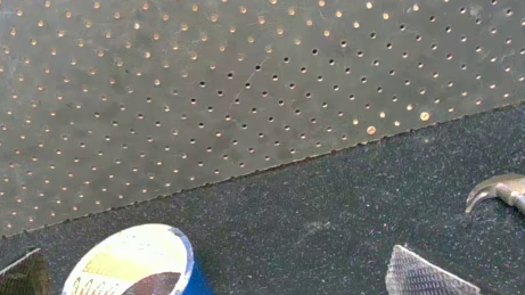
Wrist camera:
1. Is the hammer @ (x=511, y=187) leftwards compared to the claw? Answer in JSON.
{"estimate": false}
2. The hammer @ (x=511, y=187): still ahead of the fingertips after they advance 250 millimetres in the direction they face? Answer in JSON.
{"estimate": false}
